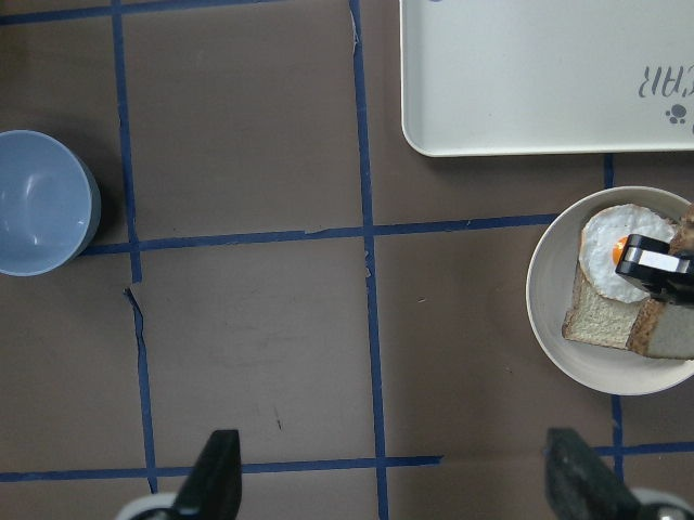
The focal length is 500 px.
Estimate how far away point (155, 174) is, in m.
0.51
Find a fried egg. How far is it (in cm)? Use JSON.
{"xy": [605, 232], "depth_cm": 47.2}
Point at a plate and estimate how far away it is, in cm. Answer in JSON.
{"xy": [611, 371], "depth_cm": 49.3}
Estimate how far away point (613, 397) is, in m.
0.51
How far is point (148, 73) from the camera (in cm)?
51.0
